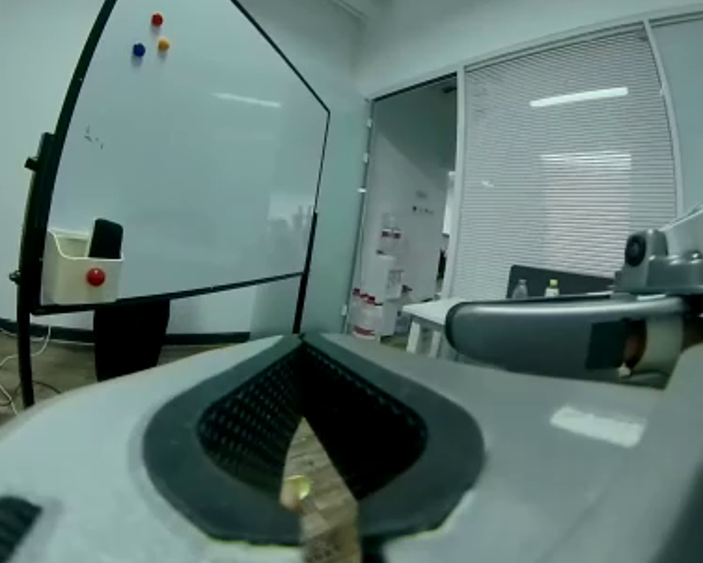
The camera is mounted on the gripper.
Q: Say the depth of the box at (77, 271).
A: ~0.32 m
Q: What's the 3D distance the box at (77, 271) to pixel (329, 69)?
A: ~2.65 m
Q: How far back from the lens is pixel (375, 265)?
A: ~2.85 m
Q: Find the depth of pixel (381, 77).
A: ~2.17 m
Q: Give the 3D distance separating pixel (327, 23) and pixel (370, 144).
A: ~1.30 m
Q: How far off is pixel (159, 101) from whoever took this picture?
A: ~0.44 m
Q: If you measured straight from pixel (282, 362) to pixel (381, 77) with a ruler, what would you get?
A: ~2.81 m
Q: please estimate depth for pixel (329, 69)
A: ~2.11 m
